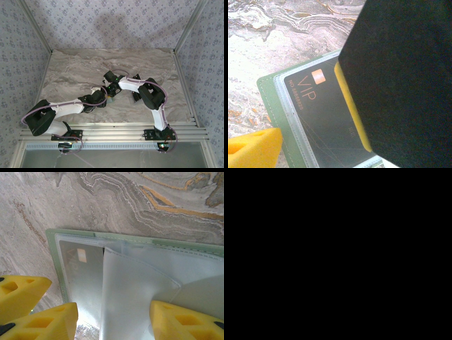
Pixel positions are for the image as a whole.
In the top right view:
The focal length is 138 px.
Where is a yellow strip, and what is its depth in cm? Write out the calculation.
Position in the image: (350, 105)
Edges: (335, 64), (369, 151)
Size in pixels = sqrt((369 - 335)^2 + (151 - 64)^2) = 93 px
True size ≈ 3.5 cm
Distance from the camera = focal length * true size / size in pixels = 138 * 3.5 / 93 = 5.2 cm
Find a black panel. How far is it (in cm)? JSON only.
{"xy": [402, 80], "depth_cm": 3.3}
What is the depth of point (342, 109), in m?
0.110
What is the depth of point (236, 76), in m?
0.119
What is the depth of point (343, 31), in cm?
13.1
